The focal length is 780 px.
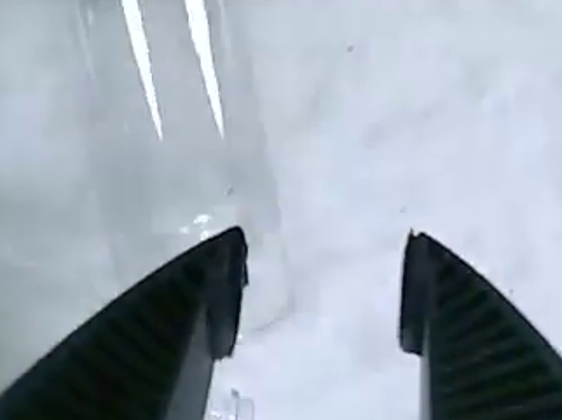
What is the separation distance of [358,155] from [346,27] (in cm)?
3.1

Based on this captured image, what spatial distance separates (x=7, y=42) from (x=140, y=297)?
0.087 m

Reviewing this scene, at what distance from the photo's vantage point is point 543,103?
0.195m

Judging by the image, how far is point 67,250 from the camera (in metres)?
0.192

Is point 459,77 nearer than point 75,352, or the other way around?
point 75,352

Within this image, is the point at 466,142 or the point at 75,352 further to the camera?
the point at 466,142

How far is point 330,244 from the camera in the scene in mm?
197

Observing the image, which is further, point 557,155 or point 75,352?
point 557,155

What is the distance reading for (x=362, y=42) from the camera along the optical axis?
0.186 m

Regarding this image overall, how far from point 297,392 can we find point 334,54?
8.7cm

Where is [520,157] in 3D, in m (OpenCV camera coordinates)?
(0.061, -0.013, 0.197)

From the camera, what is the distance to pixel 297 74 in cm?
18.6

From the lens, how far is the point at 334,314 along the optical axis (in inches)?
7.94

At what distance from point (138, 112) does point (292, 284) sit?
0.057 m

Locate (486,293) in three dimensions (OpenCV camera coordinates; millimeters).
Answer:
(31, 13, 118)

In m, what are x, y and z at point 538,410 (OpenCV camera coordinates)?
(0.031, 0.024, 0.094)

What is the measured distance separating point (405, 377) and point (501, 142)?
6.6 centimetres

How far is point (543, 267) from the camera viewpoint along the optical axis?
20.5 cm

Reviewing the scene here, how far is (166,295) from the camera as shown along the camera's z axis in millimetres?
120

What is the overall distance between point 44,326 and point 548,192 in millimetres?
131

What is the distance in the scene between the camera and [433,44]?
0.188 meters
